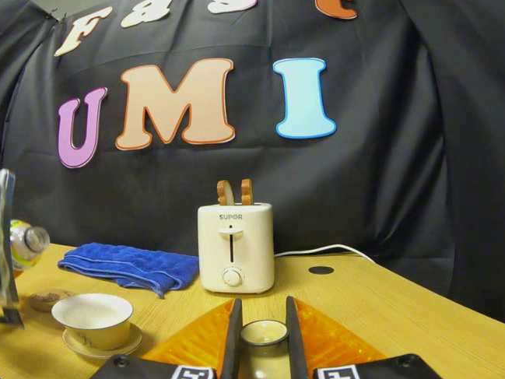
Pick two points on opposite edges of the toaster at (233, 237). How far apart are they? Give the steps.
True size ≈ 13.2 cm
Edge pixels: (197, 237), (272, 237)
Size in pixels = 272 − 197 = 75 px
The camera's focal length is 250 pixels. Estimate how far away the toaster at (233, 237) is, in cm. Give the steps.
Depth = focal length × true size / size in pixels = 250 × 13.2 / 75 = 44.0 cm
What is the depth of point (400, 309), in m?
0.30
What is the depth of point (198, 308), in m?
0.35
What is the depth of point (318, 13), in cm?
70.8
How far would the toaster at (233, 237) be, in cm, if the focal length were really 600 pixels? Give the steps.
Depth = focal length × true size / size in pixels = 600 × 13.2 / 75 = 105.6 cm
